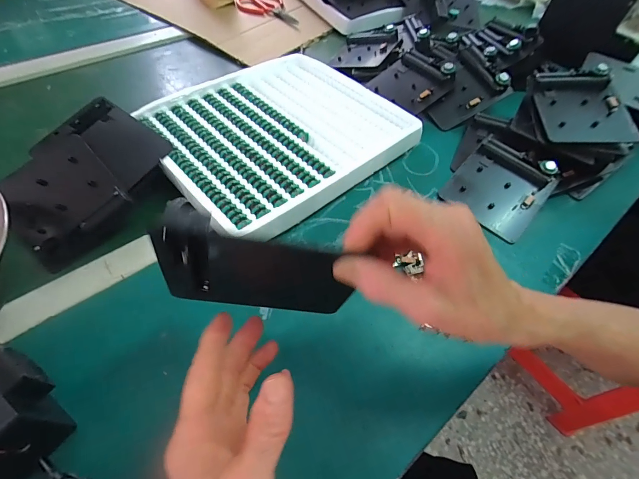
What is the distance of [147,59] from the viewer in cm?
58.7

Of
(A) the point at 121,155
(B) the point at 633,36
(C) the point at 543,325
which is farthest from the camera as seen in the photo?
(B) the point at 633,36

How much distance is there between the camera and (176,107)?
47.1 centimetres

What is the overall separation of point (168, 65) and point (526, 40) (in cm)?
65.5

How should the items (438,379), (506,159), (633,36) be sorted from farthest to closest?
1. (633,36)
2. (506,159)
3. (438,379)

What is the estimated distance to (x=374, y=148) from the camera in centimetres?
45.3

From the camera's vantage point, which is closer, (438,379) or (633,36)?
(438,379)

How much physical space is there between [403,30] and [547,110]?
1.121 ft

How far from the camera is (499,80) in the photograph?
0.517 m

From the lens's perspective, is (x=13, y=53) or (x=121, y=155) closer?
(x=121, y=155)

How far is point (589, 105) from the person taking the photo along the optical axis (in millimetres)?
466

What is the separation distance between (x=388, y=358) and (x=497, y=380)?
98.2 centimetres

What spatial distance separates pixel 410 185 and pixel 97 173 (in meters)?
0.389

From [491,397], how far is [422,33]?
104.9 cm

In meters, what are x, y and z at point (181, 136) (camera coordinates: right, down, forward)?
(-0.184, -0.138, 0.433)

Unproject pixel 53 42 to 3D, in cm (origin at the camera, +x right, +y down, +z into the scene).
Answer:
(-48.5, -35.9, 59.2)

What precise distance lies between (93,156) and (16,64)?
0.353m

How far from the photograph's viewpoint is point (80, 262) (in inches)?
13.36

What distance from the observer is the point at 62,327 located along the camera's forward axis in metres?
0.306

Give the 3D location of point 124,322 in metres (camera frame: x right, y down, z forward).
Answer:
(-0.189, 0.081, 0.316)

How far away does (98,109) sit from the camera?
41.7cm

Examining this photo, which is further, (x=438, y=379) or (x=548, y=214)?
(x=548, y=214)

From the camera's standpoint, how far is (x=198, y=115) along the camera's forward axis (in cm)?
46.3
